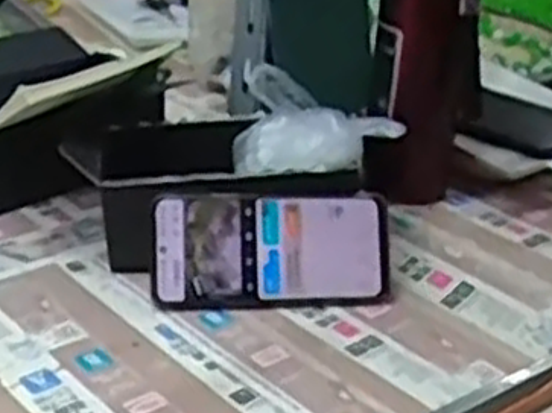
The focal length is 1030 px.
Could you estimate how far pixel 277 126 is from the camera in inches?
28.91

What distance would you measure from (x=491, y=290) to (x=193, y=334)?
204 mm

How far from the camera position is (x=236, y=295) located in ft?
2.266

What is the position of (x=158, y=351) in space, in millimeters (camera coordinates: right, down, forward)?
(-72, 90, 651)

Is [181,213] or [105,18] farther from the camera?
[105,18]

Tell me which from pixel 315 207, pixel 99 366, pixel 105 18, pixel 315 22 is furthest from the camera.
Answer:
pixel 105 18

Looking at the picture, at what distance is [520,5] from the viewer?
47.69 inches

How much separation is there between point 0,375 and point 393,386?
233 millimetres

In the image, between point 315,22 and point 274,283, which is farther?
point 315,22

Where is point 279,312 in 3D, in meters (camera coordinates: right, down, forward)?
(0.002, 0.070, 0.691)

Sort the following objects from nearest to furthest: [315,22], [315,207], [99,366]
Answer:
[99,366] → [315,207] → [315,22]

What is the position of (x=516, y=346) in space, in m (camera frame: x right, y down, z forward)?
(0.157, 0.092, 0.665)

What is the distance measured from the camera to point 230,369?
25.13 inches

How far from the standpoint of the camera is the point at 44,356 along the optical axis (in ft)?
2.107

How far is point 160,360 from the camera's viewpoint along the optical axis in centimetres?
64.4

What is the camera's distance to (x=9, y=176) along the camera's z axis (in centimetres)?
79.9

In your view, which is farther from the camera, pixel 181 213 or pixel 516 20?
pixel 516 20

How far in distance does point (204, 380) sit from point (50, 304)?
0.411ft

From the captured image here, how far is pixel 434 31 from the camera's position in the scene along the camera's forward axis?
2.388 feet

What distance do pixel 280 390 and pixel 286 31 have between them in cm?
27.8

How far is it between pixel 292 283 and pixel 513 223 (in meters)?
0.183

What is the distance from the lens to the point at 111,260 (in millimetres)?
718

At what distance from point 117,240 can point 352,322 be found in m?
0.168
